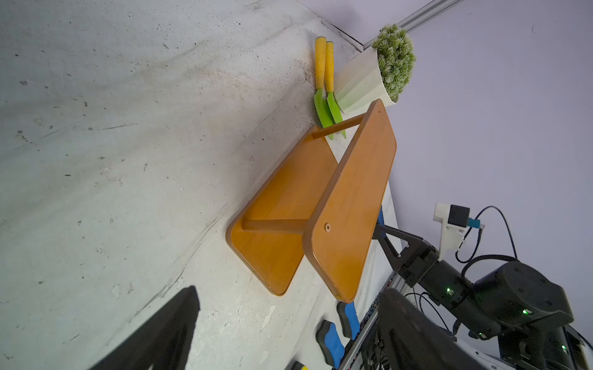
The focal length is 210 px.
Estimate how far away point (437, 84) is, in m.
0.628
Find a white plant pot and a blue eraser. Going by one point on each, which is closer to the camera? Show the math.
White plant pot: at (359, 81), depth ≈ 47.2 cm
Blue eraser: at (328, 338), depth ≈ 36.7 cm
Depths: 36.7 < 47.2
Closer to the camera: blue eraser
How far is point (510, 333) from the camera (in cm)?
29.0
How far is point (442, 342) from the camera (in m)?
0.063
